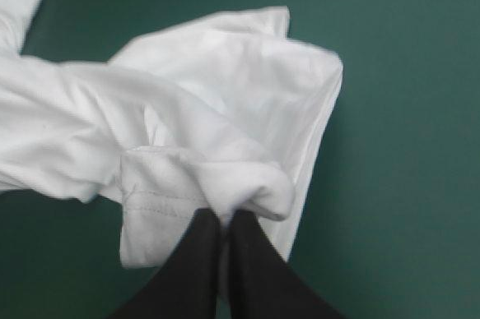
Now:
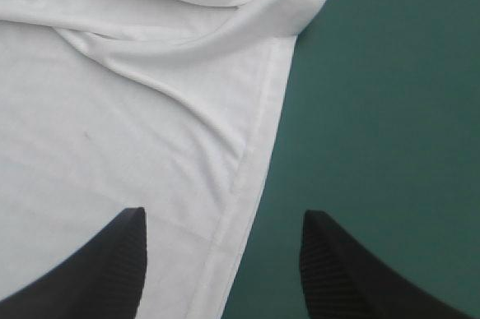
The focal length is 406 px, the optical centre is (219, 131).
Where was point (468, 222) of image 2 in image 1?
out of view
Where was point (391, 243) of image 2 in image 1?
out of view
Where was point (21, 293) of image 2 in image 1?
on the gripper
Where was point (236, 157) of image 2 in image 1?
out of view
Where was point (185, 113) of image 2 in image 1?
out of view
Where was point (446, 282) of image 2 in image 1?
out of view
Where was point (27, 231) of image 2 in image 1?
out of view
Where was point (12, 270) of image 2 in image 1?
out of view
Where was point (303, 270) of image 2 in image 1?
on the gripper
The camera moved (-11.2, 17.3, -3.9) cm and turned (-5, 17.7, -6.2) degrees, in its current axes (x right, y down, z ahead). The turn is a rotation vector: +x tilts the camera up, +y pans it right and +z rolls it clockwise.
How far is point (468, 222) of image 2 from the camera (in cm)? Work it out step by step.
Match in image 1: out of view, so can't triangulate
Estimated depth: about 32.1 cm
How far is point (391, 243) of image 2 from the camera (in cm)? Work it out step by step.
Match in image 1: out of view, so can't triangulate
Estimated depth: about 31.4 cm
